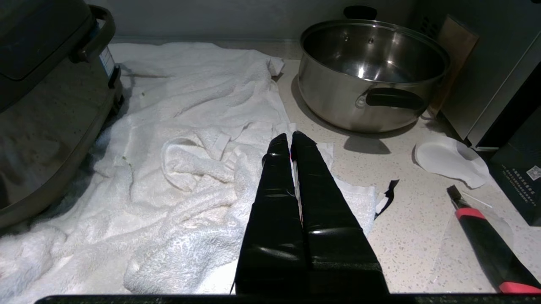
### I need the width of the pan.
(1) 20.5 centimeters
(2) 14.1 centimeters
(1)

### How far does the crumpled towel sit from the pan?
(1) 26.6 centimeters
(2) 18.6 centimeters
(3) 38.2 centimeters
(3)

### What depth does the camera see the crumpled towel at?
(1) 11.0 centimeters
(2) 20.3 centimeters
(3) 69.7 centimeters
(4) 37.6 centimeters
(4)

